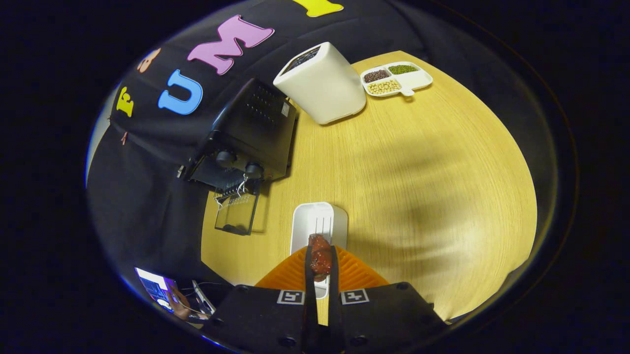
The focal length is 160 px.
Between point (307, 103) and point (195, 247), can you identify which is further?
point (195, 247)

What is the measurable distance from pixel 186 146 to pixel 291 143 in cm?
96.0

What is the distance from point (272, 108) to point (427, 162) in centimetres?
34.2

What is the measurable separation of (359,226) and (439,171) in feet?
0.47

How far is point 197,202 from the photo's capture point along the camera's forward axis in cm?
89.0

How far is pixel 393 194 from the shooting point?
20.5cm

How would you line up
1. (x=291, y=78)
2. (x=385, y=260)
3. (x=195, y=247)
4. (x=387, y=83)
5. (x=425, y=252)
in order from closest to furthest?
1. (x=425, y=252)
2. (x=385, y=260)
3. (x=291, y=78)
4. (x=387, y=83)
5. (x=195, y=247)

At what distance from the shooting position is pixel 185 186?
87.7 centimetres

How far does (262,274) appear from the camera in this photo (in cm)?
30.2

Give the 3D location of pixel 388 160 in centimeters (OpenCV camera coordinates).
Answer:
(10.4, -4.1, 22.7)

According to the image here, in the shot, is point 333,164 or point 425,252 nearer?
point 425,252

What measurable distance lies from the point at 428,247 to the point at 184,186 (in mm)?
1337

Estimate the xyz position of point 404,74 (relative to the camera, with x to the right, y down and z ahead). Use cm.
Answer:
(17.6, -26.1, 22.2)

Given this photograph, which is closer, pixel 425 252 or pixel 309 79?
pixel 425 252

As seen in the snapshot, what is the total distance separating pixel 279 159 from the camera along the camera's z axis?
0.32m

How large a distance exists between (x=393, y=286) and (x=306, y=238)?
193 mm

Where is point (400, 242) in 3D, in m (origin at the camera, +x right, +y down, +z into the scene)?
(0.103, 0.087, 0.175)

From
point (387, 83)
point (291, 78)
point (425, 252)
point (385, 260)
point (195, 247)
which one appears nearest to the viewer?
point (425, 252)

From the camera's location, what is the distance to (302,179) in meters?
0.32

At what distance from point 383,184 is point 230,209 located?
495 mm

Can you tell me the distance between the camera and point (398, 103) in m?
0.24

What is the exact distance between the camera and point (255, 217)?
1.243 ft

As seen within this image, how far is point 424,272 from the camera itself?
0.450ft
